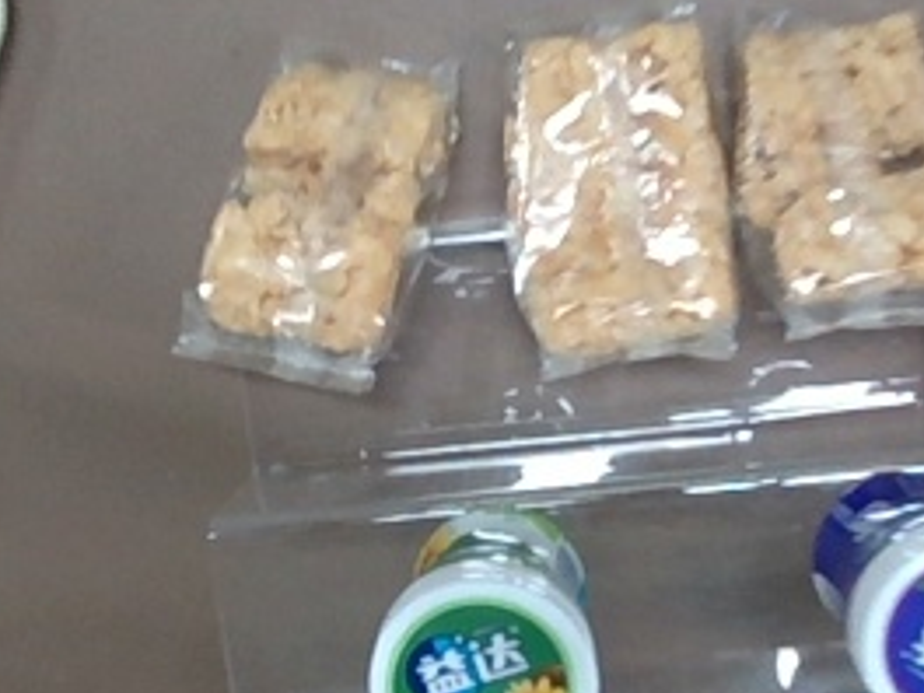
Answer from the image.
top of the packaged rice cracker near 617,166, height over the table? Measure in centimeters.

About 5.6 cm.

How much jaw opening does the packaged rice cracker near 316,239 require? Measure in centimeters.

About 6.4 cm.

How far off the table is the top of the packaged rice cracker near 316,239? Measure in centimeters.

About 5.5 cm.

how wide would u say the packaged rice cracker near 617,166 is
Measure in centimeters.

About 7.2 cm.

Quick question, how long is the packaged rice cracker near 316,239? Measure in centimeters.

About 11.0 cm.

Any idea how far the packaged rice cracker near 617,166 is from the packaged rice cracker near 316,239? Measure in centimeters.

About 9.9 cm.

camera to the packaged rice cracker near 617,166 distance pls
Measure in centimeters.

About 43.5 cm.

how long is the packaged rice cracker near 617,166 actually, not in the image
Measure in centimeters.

About 11.4 cm.

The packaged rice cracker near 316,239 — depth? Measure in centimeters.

About 42.7 cm.

